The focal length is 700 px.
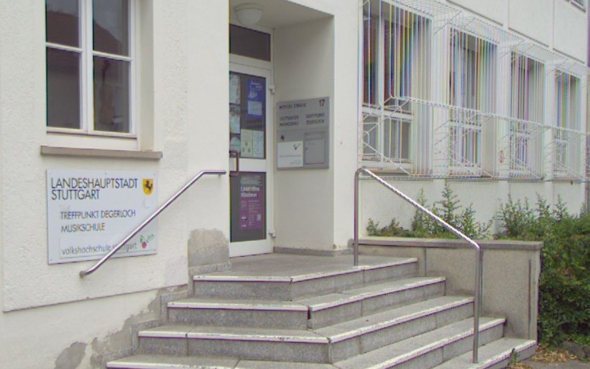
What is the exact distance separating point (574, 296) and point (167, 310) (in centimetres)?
435

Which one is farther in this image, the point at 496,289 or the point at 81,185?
the point at 496,289

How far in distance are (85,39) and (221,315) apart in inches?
95.0

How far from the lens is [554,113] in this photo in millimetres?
13554

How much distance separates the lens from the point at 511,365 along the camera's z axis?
6708mm

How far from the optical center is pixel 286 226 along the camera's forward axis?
8.33 meters

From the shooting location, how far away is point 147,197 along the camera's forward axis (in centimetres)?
563

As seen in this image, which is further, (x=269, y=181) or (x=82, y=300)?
(x=269, y=181)

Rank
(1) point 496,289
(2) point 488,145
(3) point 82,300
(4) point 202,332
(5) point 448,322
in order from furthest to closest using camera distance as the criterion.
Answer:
(2) point 488,145 > (1) point 496,289 > (5) point 448,322 > (4) point 202,332 > (3) point 82,300

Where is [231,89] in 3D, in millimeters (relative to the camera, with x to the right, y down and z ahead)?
(-746, -1035, 8089)

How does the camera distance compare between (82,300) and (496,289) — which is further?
(496,289)

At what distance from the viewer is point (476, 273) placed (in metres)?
7.64

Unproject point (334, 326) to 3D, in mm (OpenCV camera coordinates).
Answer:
(300, 1090, 5702)

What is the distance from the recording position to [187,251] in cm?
610

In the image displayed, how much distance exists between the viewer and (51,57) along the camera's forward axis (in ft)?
21.6

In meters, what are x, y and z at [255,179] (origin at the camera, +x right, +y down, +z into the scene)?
(-0.49, -0.06, 8.40)

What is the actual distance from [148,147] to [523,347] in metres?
4.17

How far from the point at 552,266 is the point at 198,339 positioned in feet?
13.5

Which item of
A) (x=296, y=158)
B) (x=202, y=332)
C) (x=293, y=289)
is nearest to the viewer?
(x=202, y=332)

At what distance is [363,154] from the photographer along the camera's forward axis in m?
9.09

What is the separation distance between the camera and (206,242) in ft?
20.5

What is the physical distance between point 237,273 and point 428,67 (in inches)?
201

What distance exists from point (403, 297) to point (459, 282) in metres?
0.90
